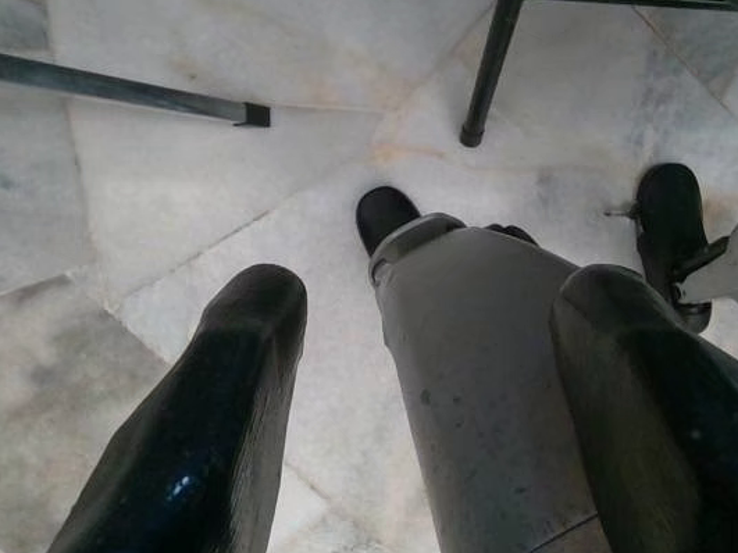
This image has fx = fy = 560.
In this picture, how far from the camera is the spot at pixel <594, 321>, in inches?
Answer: ~3.2 in.
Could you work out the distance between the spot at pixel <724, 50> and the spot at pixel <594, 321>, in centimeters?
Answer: ~63.2 cm.
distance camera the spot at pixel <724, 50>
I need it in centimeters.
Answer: ~55.9 cm.
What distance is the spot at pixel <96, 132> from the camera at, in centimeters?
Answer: ~55.7 cm.
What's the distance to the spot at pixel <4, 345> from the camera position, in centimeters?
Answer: ~57.7 cm.
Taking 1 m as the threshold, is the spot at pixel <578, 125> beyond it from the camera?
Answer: No.
